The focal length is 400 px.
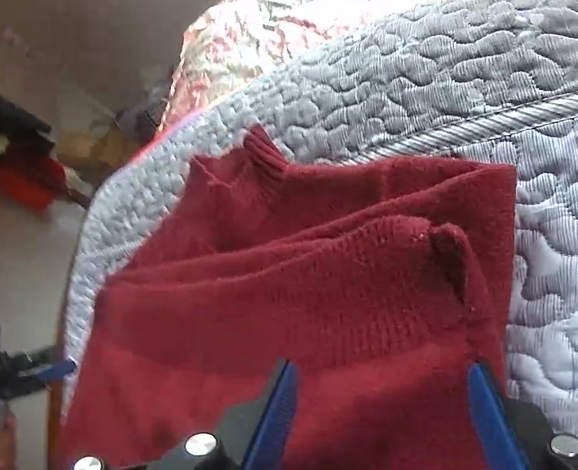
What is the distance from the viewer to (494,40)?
20.3 centimetres

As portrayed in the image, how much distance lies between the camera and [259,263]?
0.943 feet

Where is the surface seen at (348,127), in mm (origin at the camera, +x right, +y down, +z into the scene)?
(40, -76, 276)

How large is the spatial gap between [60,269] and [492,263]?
2565mm

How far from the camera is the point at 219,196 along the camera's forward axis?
357mm

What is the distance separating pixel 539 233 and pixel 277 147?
21.9 cm

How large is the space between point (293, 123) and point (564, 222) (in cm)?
21.9

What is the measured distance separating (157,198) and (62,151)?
6.920ft

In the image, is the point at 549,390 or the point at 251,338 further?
the point at 251,338

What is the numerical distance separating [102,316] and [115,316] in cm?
4.0

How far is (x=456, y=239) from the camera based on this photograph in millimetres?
178

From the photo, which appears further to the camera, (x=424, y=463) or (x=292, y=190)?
(x=292, y=190)

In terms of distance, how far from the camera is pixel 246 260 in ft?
0.977

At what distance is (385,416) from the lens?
17.6 cm

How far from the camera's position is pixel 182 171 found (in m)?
0.449

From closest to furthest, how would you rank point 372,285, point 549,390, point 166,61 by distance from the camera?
point 549,390
point 372,285
point 166,61

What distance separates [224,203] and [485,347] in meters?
0.255

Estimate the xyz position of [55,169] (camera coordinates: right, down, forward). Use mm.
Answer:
(-1313, -378, 1927)

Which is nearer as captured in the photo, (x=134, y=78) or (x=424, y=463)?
(x=424, y=463)

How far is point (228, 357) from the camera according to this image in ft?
0.933

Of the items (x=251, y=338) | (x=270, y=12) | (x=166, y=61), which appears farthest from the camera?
(x=166, y=61)

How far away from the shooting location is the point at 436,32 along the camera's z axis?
0.236 metres

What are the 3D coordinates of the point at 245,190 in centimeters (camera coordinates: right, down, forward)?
(-3.7, -3.8, 33.8)
